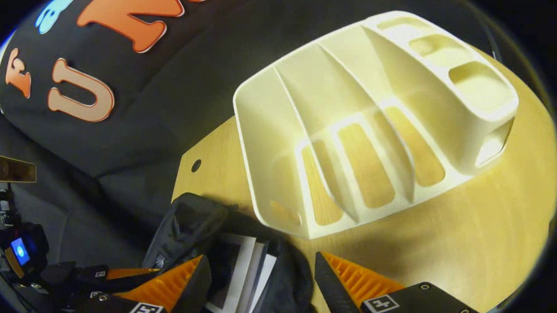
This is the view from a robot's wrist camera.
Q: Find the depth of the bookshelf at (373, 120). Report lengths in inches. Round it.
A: 13 inches
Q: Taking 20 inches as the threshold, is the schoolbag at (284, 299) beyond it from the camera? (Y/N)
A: N
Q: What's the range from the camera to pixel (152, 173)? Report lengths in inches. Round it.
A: 37 inches
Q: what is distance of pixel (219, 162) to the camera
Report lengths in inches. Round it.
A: 23 inches
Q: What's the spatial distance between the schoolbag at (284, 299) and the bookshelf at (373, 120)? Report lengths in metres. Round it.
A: 0.35 metres
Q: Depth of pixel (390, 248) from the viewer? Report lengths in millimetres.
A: 204 millimetres
